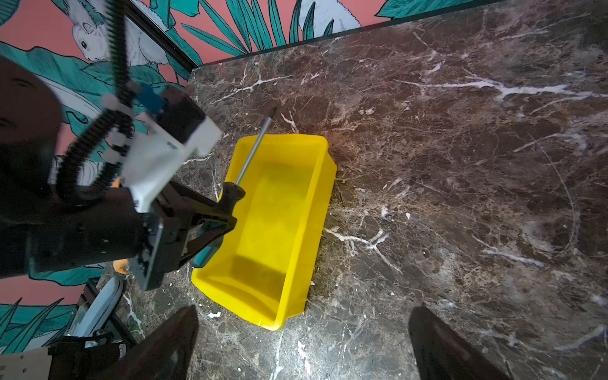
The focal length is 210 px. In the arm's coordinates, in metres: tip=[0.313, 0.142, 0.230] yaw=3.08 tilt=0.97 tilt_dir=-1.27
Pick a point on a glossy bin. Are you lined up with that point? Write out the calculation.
Glossy bin: at (256, 276)
Spot straight below the gripper: (377, 302)
Error right in the image ≈ -0.188 m
Error up in the image ≈ 0.037 m
Image right, in the arm's axes = (cos(yaw), sin(yaw)) = (cos(3.08), sin(3.08)) = (-0.998, 0.062)
Image up, in the arm's axes = (-sin(yaw), cos(yaw)) = (-0.062, -0.998)
Move = error right × image right + error up × image up = -0.188 × (-0.998, 0.062) + 0.037 × (-0.062, -0.998) = (0.185, -0.049) m
Goal = tip + move = (0.313, 0.142) + (0.185, -0.049) = (0.498, 0.093) m
Distance to move = √(0.185² + (-0.049)²) = 0.191 m
Lined up (within 0.02 m)? 0.191 ≥ 0.02, so no
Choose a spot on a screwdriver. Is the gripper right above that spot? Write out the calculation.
Screwdriver: at (233, 193)
Spot straight below the gripper: (377, 302)
Error right in the image ≈ -0.120 m
Error up in the image ≈ 0.109 m
Image right, in the arm's axes = (cos(yaw), sin(yaw)) = (cos(3.08), sin(3.08)) = (-0.998, 0.062)
Image up, in the arm's axes = (-sin(yaw), cos(yaw)) = (-0.062, -0.998)
Move = error right × image right + error up × image up = -0.120 × (-0.998, 0.062) + 0.109 × (-0.062, -0.998) = (0.113, -0.116) m
Goal = tip + move = (0.313, 0.142) + (0.113, -0.116) = (0.426, 0.026) m
Distance to move = √(0.113² + (-0.116)²) = 0.162 m
Lined up (within 0.02 m)? 0.162 ≥ 0.02, so no
